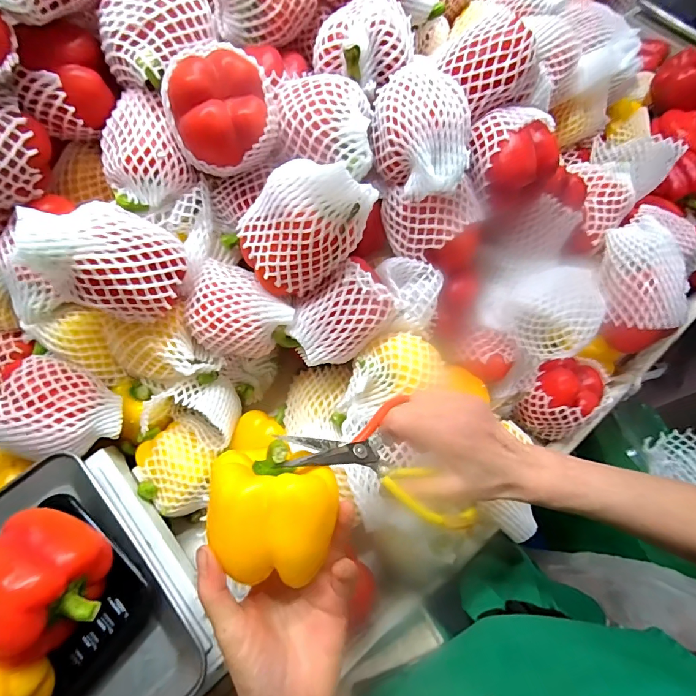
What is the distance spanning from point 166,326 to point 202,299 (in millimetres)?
47

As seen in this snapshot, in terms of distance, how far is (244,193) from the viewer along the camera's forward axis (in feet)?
1.282

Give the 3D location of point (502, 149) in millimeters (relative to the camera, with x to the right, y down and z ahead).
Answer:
(148, -190, 380)

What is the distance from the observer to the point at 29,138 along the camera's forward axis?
34.1cm

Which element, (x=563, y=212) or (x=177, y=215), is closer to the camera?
(x=177, y=215)

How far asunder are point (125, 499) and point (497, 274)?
18.28 inches

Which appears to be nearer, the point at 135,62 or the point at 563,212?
the point at 135,62

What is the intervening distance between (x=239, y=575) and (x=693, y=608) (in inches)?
25.78

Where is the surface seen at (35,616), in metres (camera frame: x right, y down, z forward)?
(-0.208, 0.178, 0.265)

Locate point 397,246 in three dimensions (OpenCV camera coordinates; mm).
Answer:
(53, -107, 419)

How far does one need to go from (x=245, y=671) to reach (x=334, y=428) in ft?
0.722

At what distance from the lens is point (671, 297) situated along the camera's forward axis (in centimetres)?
43.2

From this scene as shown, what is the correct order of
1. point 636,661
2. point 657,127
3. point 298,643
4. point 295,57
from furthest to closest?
point 657,127, point 295,57, point 298,643, point 636,661

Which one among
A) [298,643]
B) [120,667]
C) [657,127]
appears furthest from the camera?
[657,127]

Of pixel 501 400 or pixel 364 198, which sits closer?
pixel 364 198

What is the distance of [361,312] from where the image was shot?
14.94 inches

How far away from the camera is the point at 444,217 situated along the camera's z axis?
1.276ft

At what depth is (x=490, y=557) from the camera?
0.425 m

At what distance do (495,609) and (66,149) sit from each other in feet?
2.014

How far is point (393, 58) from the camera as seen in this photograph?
0.368 meters

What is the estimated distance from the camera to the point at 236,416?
0.445 m

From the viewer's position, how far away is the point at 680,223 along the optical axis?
492mm

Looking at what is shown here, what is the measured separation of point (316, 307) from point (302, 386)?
0.113m
